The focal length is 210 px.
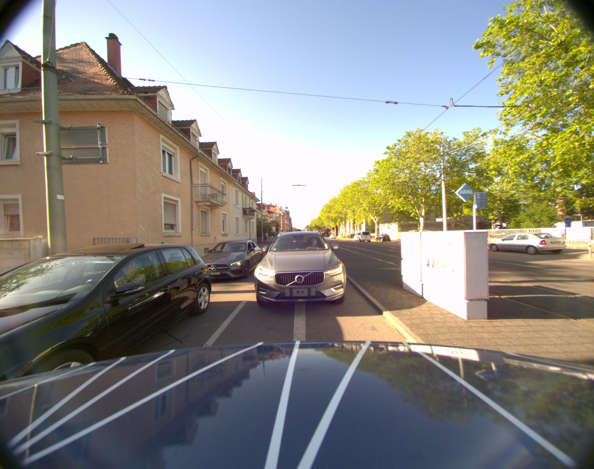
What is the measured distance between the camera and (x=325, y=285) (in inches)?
149

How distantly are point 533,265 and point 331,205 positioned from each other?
69685 millimetres

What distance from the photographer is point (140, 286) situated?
3.08 metres

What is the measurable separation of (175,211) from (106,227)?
3626 mm

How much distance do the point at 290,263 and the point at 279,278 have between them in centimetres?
74

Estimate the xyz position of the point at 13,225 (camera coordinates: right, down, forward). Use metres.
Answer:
(-13.20, -0.53, 9.68)

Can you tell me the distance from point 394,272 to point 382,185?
23.2 m

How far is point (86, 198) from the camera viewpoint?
9.20m

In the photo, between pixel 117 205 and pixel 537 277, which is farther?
pixel 117 205

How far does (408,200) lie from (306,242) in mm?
33553

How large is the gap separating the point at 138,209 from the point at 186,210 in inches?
156

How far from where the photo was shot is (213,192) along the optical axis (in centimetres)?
1522

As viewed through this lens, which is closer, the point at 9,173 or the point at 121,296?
the point at 121,296

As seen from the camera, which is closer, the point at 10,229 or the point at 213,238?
the point at 10,229

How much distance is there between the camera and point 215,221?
17.9m

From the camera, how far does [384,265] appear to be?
993 centimetres

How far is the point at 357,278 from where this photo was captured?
727cm

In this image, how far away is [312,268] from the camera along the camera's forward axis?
4.15 metres

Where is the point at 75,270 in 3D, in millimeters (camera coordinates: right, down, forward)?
(-2760, 419, 2579)

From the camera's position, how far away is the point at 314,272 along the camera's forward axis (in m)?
3.94

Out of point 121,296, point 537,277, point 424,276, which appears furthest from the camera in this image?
point 537,277

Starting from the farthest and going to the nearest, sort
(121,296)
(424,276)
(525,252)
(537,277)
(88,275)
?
(525,252) > (537,277) > (424,276) > (121,296) > (88,275)

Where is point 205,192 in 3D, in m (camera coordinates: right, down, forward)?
(-7.35, -3.50, 16.62)
